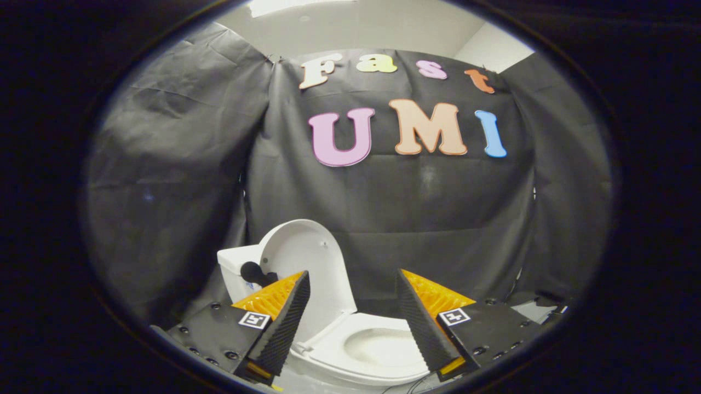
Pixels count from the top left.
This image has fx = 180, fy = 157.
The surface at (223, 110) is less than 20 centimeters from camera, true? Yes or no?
No
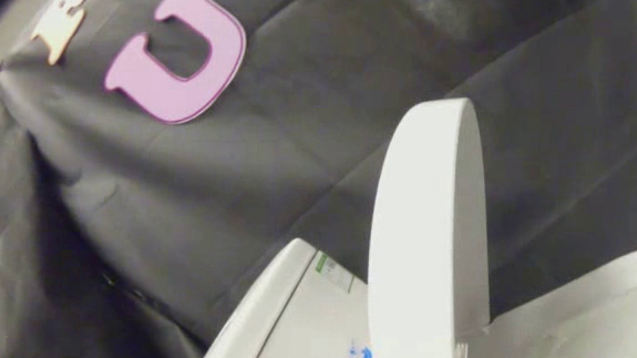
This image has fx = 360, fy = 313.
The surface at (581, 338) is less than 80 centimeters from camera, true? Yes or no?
Yes
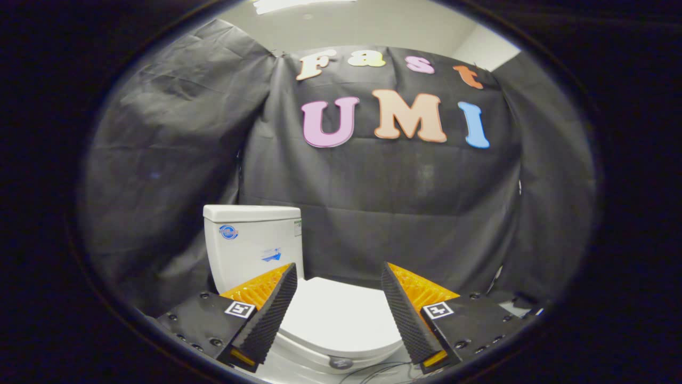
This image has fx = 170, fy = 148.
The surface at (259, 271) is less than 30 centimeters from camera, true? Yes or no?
No
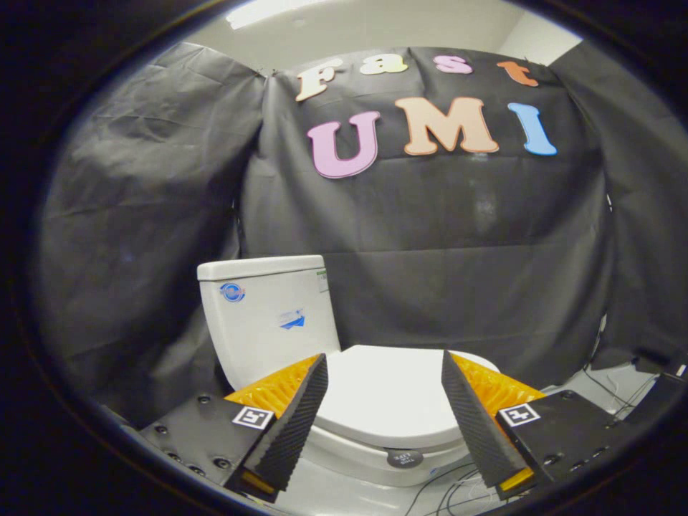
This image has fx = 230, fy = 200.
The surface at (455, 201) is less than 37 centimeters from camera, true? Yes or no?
No
